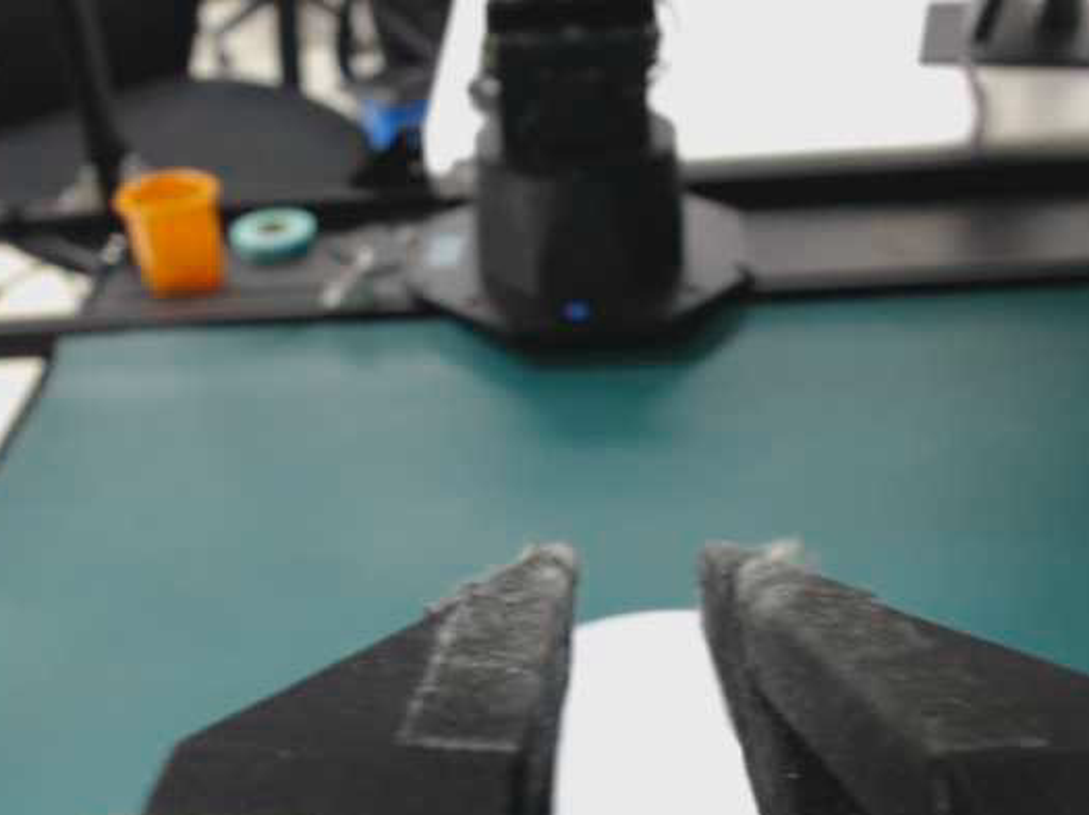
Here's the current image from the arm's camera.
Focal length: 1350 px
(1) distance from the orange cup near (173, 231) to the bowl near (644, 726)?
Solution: 473 mm
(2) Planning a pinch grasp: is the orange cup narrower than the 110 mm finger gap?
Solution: yes
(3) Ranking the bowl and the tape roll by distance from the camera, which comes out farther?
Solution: the tape roll
